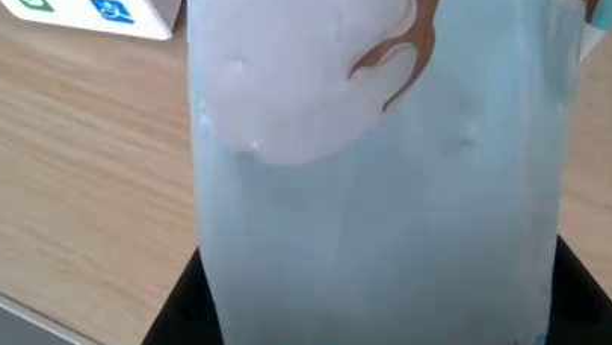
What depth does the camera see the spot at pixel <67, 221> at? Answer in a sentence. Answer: That's 9.9 inches.
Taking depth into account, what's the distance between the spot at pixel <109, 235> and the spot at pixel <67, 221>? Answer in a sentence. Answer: It's about 0.9 inches.
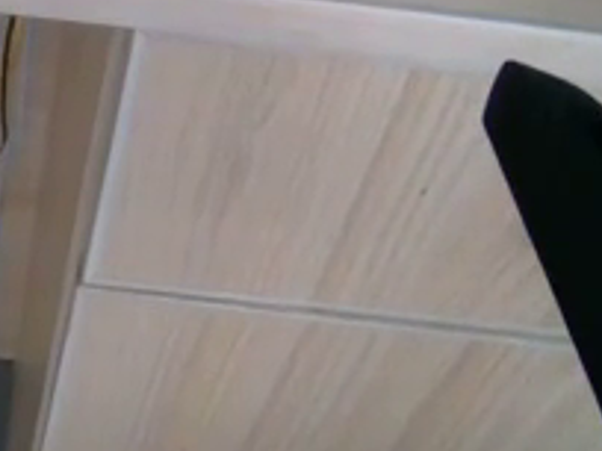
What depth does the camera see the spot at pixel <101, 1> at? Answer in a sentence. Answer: That's 10.3 inches.
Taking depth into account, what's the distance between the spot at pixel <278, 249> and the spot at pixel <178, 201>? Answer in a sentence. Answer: It's about 1.8 inches.
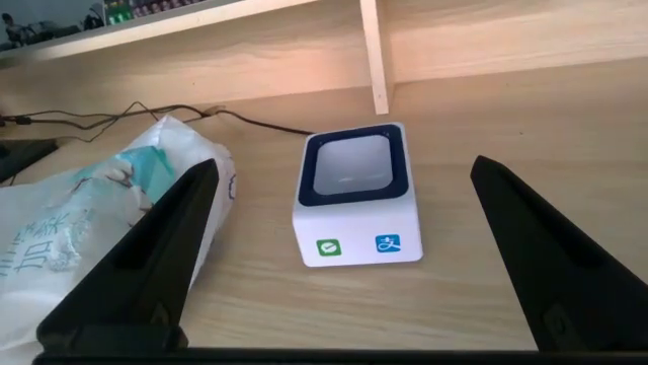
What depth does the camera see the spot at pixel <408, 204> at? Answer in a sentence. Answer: That's 9.2 inches.
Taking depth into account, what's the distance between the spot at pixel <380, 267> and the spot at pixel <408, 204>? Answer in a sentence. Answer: It's about 2.5 inches.
